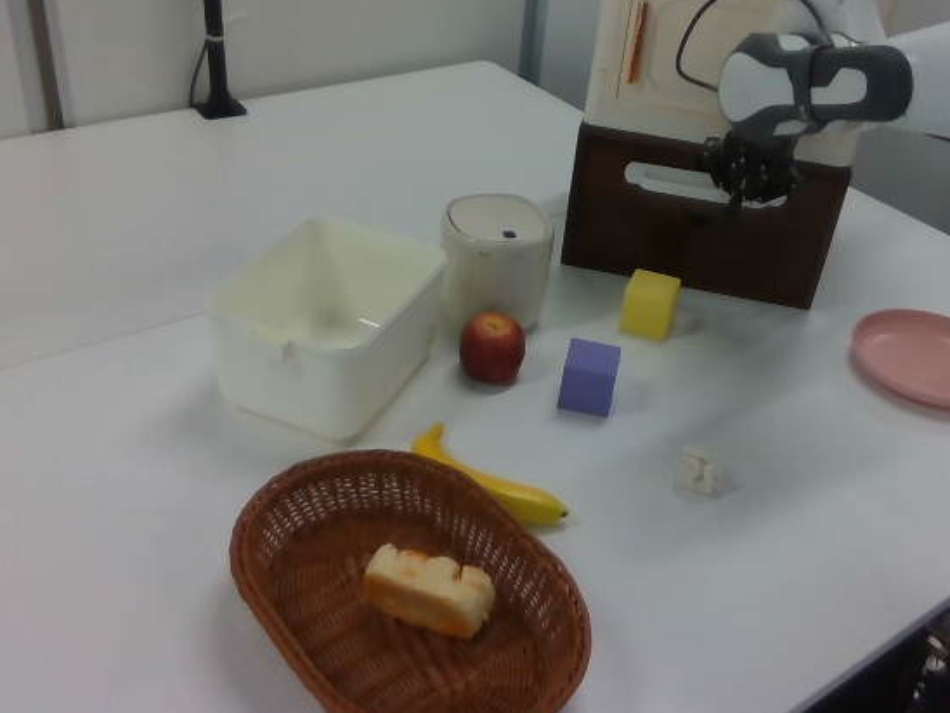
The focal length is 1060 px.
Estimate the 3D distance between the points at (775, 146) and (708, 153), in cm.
9.4
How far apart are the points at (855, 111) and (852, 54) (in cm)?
4.7
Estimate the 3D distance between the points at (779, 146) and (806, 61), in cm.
26.8
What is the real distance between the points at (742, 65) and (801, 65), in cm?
8.1
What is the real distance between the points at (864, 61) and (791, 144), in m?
0.332
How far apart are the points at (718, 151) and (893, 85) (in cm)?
42.5
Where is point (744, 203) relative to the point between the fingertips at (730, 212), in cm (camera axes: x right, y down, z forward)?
1.1, -0.8, -2.7
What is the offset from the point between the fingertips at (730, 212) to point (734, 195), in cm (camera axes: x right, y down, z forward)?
-0.4, -1.7, -3.7
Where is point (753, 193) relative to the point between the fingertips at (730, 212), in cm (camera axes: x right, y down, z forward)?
1.8, -1.9, -4.4
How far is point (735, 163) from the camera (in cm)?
125.1
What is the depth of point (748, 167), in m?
1.258
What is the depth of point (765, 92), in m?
0.984
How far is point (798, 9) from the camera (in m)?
1.062
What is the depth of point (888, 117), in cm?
86.5
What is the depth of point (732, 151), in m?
1.251
